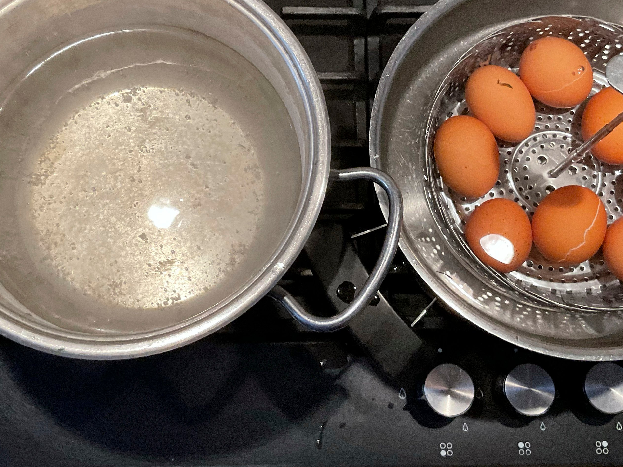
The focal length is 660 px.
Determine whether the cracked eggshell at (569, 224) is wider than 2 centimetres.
yes

